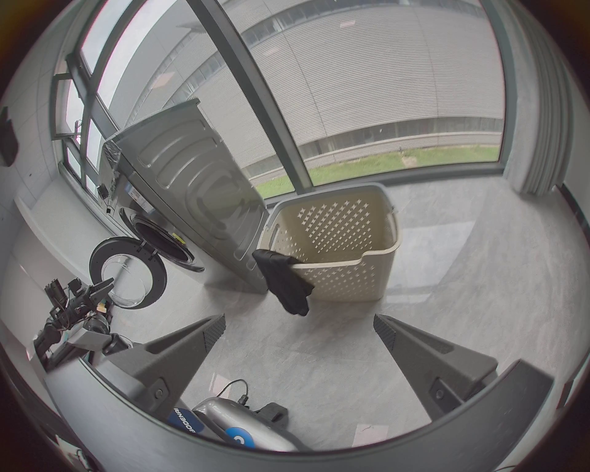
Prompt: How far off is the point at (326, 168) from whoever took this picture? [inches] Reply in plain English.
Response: The depth is 39.0 inches.

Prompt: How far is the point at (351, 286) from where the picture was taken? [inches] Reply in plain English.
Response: Roughly 17.9 inches from the viewpoint.

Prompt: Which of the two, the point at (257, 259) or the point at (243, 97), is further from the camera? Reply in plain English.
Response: The point at (243, 97) is further.

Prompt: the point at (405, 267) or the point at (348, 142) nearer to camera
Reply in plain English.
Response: Going with the point at (405, 267).

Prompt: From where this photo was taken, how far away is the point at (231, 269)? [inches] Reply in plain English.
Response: The point at (231, 269) sits about 22.4 inches away.

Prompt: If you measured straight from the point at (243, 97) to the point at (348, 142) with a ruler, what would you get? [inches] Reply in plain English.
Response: Looks like 25.4 inches.

